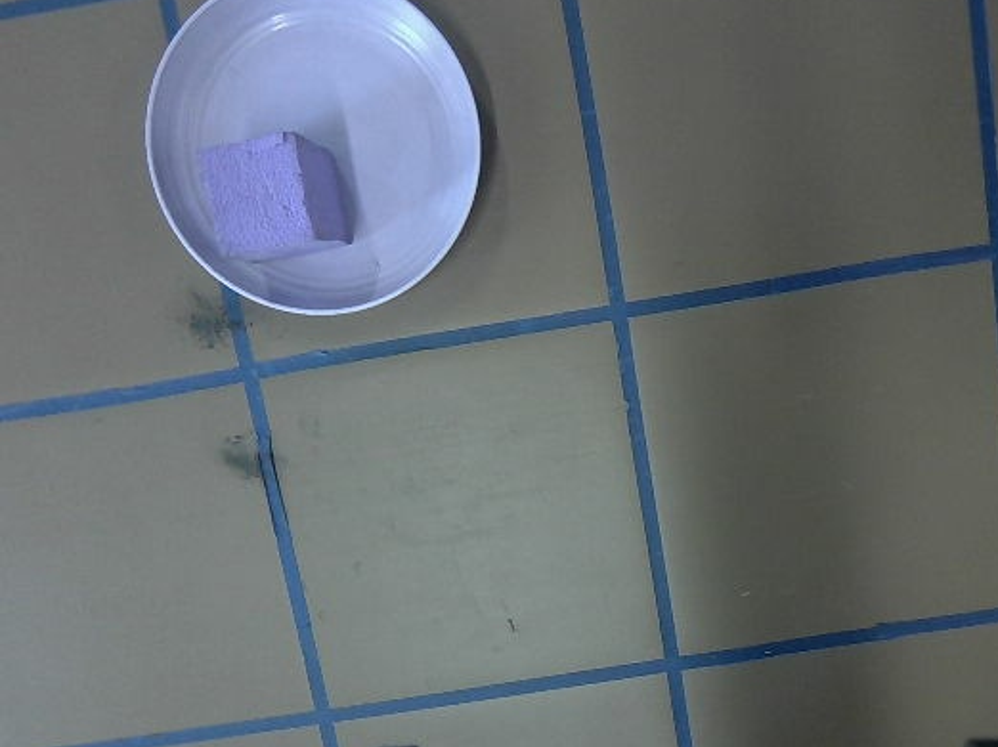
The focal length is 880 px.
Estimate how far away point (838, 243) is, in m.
0.555
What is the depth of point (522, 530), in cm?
58.3
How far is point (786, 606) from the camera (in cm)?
59.0
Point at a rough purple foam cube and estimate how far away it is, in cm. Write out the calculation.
Position in the image: (270, 186)
Opposite edges: (213, 210), (340, 181)
Span in pixels = √((340 − 213)² + (210 − 181)²) = 130 px
Actual span ≈ 7.7 cm
Distance = focal length × actual span / span in pixels = 880 × 7.7 / 130 = 52.1 cm
